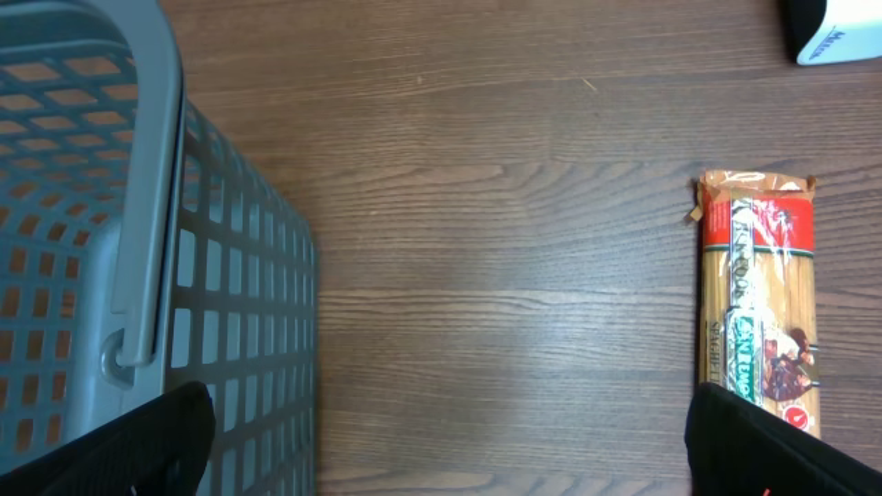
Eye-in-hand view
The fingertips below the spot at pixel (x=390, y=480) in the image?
no
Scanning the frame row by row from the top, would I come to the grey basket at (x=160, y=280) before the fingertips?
yes
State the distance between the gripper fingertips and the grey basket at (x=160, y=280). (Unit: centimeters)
12.4
